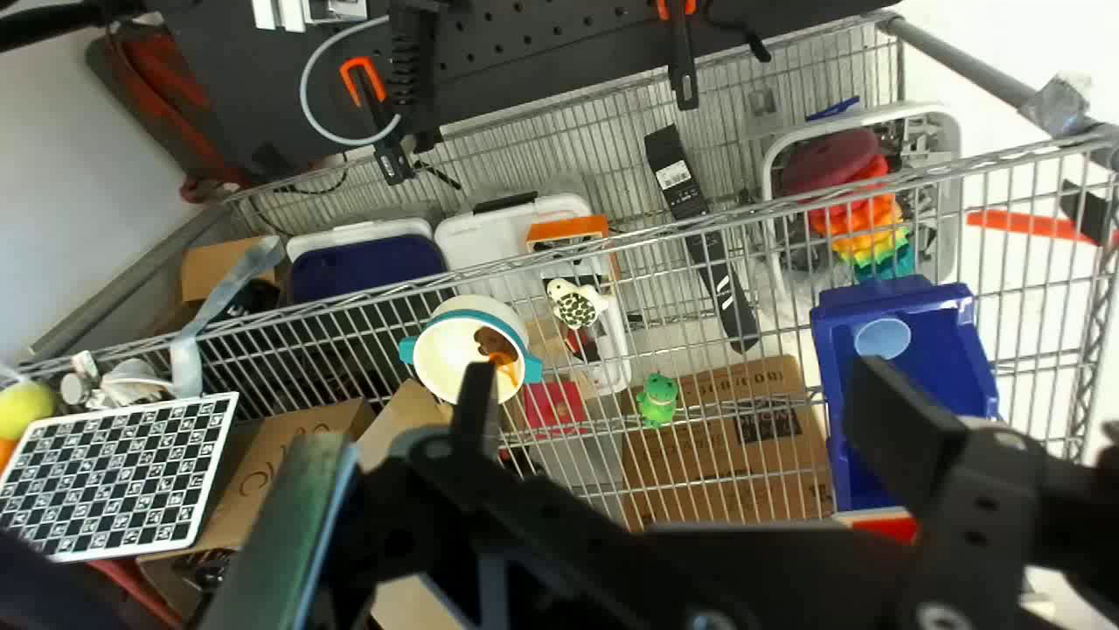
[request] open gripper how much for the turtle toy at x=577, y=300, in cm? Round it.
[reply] Roughly 6 cm.
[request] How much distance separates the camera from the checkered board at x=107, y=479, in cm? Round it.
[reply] Depth: 78 cm.
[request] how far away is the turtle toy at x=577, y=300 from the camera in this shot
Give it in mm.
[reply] Somewhere near 682 mm.
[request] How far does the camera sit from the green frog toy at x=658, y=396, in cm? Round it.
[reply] Roughly 74 cm.
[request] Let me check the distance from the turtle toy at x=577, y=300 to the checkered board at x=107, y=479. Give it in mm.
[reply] Roughly 612 mm.
